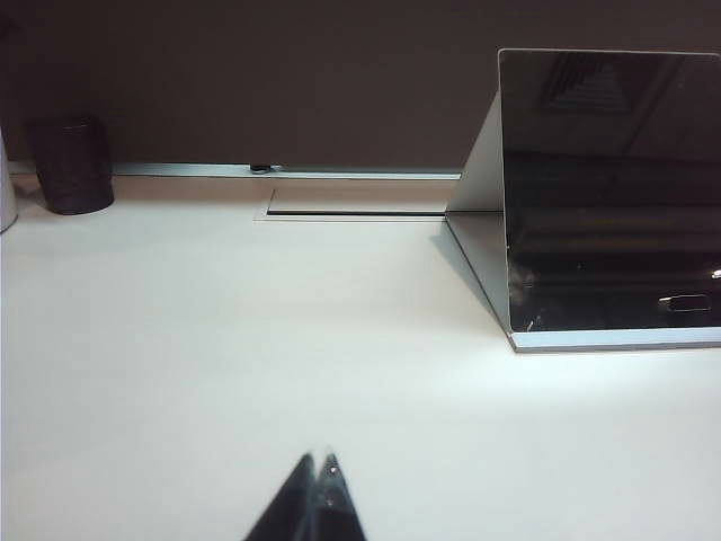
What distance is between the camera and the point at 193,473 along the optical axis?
0.934ft

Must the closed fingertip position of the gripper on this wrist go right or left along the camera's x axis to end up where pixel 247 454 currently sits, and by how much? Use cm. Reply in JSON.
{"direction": "left", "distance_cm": 6.2}

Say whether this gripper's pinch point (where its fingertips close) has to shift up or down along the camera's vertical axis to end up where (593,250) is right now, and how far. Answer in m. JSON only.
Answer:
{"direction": "up", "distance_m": 0.055}

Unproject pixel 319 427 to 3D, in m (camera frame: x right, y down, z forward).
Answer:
(-0.031, 0.096, 0.317)

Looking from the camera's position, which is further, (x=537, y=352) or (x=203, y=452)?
(x=537, y=352)

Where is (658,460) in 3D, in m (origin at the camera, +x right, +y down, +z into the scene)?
(0.170, 0.111, 0.304)

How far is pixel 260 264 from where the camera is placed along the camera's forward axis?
0.500 metres

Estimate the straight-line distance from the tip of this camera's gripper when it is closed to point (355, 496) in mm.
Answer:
198

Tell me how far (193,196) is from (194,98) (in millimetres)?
122

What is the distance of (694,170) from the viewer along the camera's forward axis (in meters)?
0.424

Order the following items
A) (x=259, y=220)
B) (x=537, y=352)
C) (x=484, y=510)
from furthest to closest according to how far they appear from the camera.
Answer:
(x=259, y=220) → (x=537, y=352) → (x=484, y=510)

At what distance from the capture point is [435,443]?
1.013ft

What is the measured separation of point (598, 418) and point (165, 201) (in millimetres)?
535

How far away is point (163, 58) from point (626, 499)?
0.639 meters

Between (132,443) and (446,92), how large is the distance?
53.2cm

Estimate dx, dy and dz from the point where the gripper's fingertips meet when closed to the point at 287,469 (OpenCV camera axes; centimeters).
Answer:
(-3.7, 7.3, 19.4)

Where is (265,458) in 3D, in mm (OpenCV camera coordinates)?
(-60, 107, 295)

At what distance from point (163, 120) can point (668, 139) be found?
570mm

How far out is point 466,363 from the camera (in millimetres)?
377

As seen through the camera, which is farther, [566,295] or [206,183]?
[206,183]

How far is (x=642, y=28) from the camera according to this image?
0.609m

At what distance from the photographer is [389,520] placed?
264 mm

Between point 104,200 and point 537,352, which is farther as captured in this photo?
point 104,200

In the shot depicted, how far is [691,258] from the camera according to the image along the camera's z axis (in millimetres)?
425

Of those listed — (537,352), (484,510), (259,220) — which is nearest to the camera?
(484,510)

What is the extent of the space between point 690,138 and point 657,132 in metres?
0.028

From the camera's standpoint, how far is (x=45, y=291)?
44.5 cm
